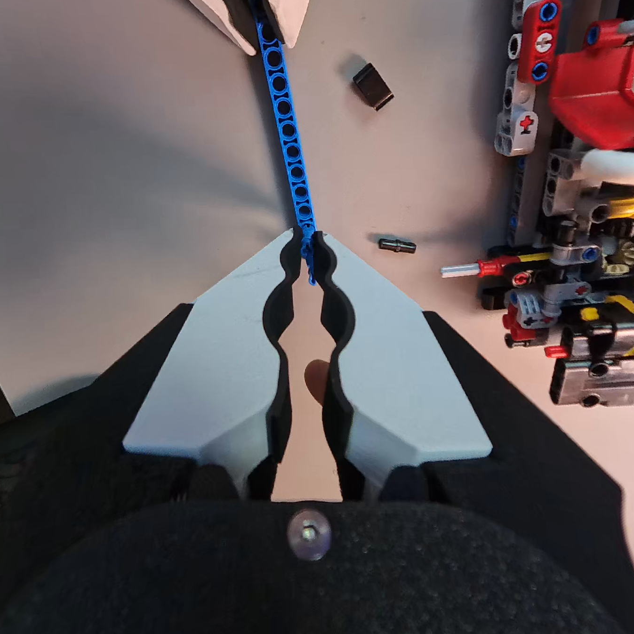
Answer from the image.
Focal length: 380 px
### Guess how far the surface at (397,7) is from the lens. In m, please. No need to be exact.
It's about 0.12 meters away.

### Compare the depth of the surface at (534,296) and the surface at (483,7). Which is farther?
The surface at (534,296) is farther.

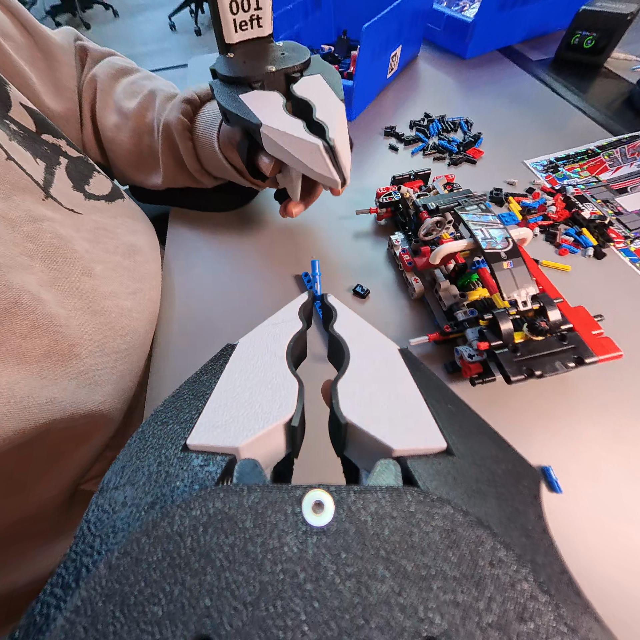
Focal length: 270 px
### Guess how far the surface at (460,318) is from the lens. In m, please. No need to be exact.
It's about 0.21 meters away.

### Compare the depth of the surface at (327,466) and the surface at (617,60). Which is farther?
The surface at (617,60) is farther.

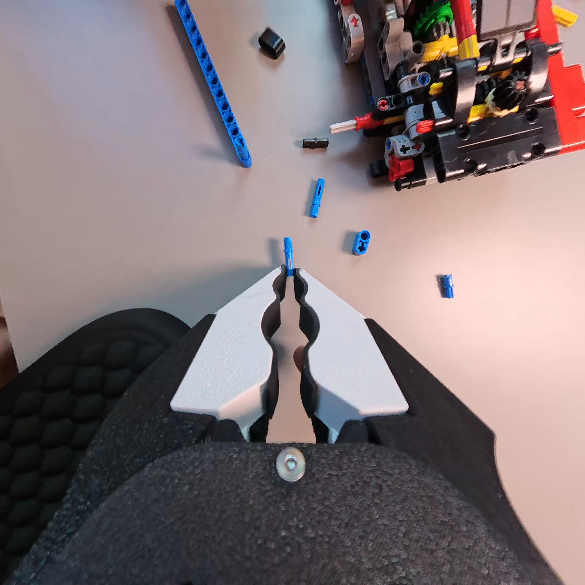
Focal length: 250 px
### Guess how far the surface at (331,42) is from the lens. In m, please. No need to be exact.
It's about 0.16 meters away.

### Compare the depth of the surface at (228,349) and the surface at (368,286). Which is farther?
The surface at (368,286) is farther.

